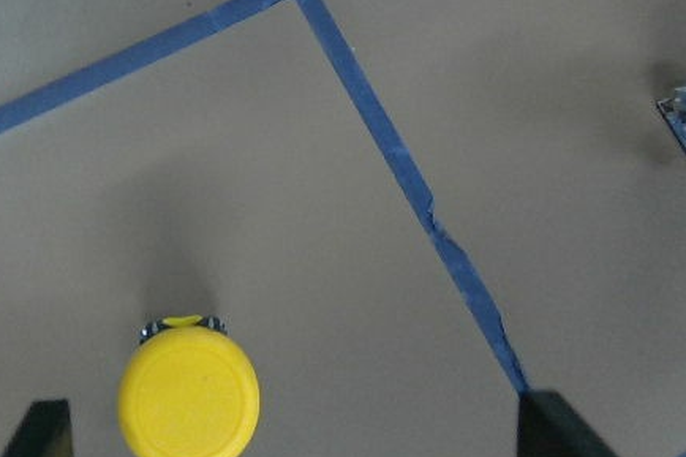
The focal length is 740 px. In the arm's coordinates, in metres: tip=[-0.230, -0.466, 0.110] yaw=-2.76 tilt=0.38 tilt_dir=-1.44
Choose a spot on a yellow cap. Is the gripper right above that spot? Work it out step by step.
Yellow cap: pixel (188, 386)
Where the gripper would land: (264, 399)
Gap right in the image ≈ -0.020 m
Gap up in the image ≈ 0.004 m
Image right, in the arm's axes = (cos(yaw), sin(yaw)) = (cos(-2.76), sin(-2.76)) = (-0.928, -0.372)
Image up, in the arm's axes = (-sin(yaw), cos(yaw)) = (0.372, -0.928)
Move = gap right × image right + gap up × image up = -0.020 × (-0.928, -0.372) + 0.004 × (0.372, -0.928) = (0.020, 0.004) m
New position = tip + move = (-0.230, -0.466) + (0.020, 0.004) = (-0.210, -0.462) m
Length of the move = √(0.020² + 0.004²) = 0.02040 m
Lined up (within 0.02 m)? 0.02040 ≥ 0.02, so no
